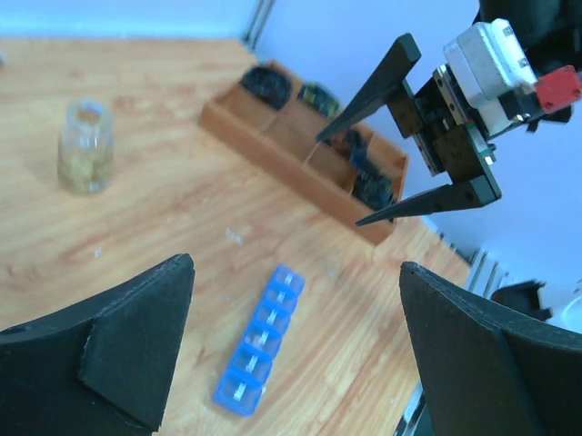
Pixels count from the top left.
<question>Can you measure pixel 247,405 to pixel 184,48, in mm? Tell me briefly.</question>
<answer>From pixel 247,405 to pixel 184,48 it is 634 mm.</answer>
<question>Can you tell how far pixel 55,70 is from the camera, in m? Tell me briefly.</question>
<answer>Measured from the camera, pixel 55,70 is 0.481 m away.</answer>
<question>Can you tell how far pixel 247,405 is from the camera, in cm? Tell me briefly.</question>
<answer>From the lens, pixel 247,405 is about 31.6 cm away.</answer>
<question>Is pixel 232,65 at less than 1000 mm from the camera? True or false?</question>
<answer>true</answer>
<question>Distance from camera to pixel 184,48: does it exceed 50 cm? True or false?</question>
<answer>true</answer>
